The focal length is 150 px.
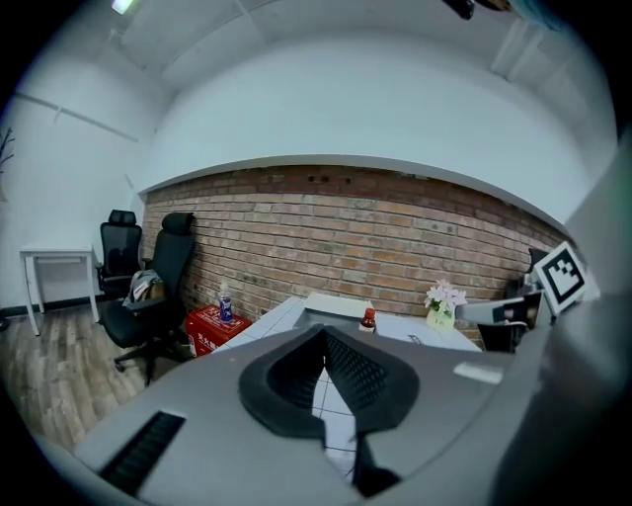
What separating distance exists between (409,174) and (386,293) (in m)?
0.597

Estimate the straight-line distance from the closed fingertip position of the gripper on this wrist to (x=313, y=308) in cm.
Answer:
39.6

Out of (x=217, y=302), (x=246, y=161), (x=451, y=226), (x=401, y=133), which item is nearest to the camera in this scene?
(x=401, y=133)

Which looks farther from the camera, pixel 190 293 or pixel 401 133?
pixel 190 293

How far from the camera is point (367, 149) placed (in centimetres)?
53.6

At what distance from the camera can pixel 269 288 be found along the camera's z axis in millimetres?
790

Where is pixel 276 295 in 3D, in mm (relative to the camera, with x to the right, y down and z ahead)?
(-229, 239, 780)

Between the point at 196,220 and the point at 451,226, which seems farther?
the point at 196,220

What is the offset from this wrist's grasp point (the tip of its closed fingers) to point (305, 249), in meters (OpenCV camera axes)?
(-0.070, -0.068, 0.633)

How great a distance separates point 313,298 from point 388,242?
1.393ft

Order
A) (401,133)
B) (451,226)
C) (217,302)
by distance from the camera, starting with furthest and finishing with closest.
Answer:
(217,302) > (451,226) > (401,133)

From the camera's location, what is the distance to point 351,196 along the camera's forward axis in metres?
0.694

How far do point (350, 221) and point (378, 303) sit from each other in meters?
0.417

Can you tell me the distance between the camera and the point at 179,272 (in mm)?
775

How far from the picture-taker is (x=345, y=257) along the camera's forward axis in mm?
700

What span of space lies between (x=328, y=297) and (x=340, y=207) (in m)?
0.429

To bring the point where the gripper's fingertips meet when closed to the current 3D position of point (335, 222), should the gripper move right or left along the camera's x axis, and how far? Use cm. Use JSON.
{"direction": "right", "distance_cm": 7.6}

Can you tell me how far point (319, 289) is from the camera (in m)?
0.727

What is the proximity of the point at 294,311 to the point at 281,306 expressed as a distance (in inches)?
2.68

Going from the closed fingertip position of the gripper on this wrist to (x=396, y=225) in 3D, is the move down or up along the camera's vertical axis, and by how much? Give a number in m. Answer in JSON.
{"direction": "up", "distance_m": 0.178}

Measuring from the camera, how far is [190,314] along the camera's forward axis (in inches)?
27.45

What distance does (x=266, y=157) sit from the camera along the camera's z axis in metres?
0.648

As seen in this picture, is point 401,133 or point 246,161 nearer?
point 401,133

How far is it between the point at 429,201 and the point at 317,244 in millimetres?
596

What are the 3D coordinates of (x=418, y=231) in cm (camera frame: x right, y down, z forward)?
(47.2, -9.8, 62.4)

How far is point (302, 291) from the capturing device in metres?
0.746

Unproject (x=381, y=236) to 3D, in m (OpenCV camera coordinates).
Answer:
(0.297, -0.073, 0.663)
